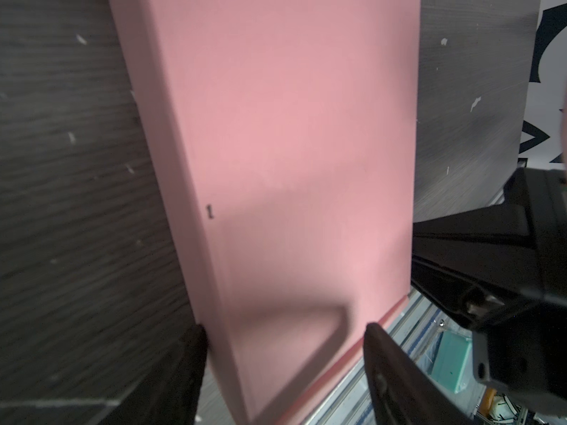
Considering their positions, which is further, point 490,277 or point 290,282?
point 490,277

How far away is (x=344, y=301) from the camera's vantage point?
0.326 ft

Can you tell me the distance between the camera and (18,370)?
72 mm

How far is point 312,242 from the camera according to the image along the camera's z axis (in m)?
0.084

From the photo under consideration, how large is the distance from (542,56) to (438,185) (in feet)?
1.484

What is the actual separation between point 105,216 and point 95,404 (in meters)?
0.064

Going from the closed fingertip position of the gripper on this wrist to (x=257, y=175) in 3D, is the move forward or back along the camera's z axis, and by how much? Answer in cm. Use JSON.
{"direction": "back", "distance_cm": 2.8}

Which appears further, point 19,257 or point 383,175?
point 383,175

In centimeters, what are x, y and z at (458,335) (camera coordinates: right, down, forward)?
(21.9, 14.4, 30.6)

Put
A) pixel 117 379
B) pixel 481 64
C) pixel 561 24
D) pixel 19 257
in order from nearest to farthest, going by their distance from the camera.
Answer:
1. pixel 19 257
2. pixel 117 379
3. pixel 481 64
4. pixel 561 24

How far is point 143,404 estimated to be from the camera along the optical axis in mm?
60

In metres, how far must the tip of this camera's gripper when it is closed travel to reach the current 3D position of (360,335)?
0.038

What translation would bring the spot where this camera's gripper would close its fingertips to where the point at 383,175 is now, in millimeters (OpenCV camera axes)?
(44, -62, 6)

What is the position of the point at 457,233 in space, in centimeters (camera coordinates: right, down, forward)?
(9.0, 1.0, 12.4)

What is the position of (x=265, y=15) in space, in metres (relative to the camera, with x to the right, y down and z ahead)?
(-0.005, -0.049, 0.061)

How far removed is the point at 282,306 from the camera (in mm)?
81

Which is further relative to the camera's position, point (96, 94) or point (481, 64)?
point (481, 64)

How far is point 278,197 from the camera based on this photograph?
0.073 meters

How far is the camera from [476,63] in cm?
25.1

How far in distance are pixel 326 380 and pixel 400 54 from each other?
12.7 cm

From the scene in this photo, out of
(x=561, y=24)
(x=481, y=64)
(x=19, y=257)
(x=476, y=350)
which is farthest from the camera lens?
(x=561, y=24)

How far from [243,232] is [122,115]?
0.053m

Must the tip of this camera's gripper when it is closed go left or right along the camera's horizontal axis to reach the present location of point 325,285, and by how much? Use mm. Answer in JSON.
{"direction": "right", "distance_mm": 17}

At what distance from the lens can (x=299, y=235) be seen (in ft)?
0.263

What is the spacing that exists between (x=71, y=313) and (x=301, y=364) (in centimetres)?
7.9

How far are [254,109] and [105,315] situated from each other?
0.270 feet

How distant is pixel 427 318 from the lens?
284 millimetres
